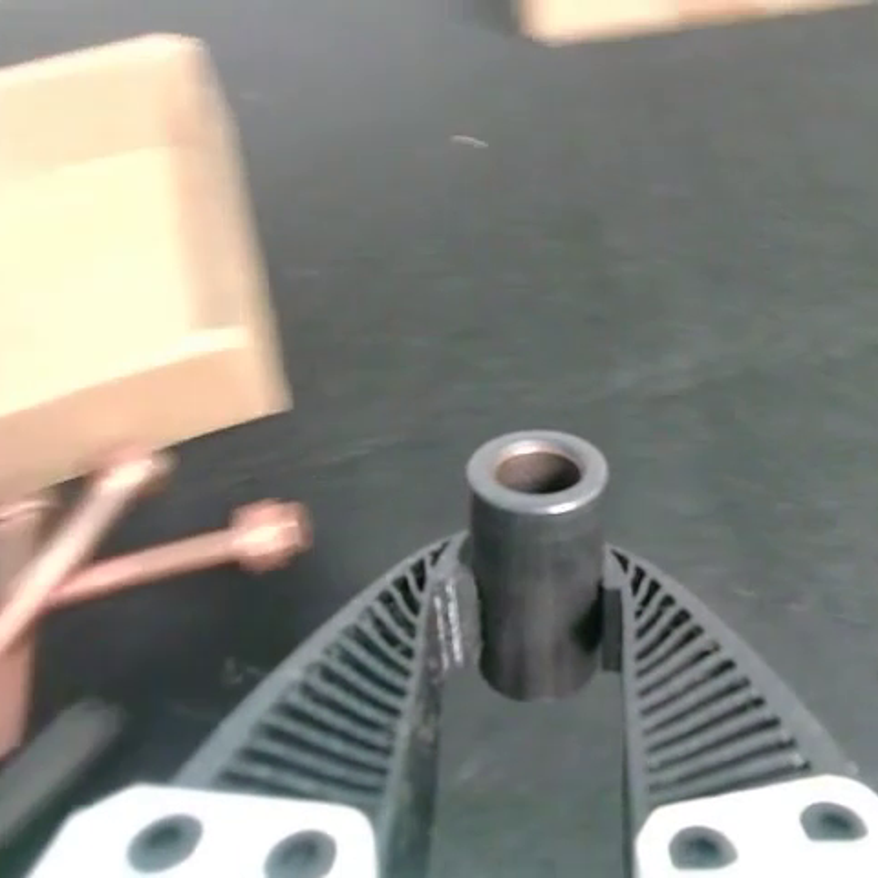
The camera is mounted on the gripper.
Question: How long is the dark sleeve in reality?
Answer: The longest visible dimension of the dark sleeve is 4.2cm.

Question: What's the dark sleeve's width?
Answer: The dark sleeve is roughly 2.0cm across.

